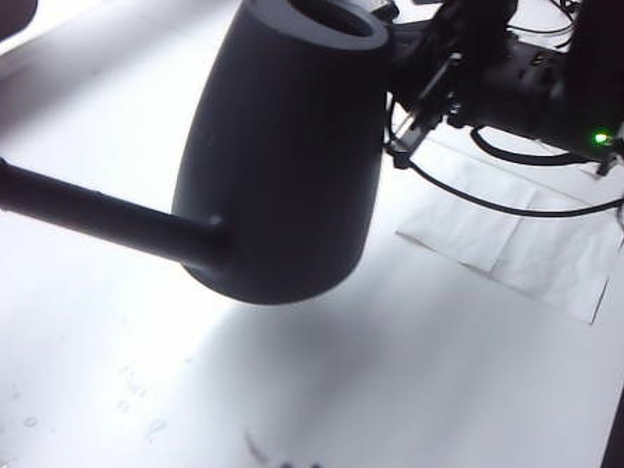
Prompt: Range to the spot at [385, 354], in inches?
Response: 19.2 inches

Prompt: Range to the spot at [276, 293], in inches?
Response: 16.0 inches

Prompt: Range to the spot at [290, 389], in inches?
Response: 18.3 inches

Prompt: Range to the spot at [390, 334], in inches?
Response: 19.7 inches

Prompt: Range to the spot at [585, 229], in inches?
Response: 23.2 inches

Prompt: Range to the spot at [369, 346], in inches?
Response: 19.4 inches

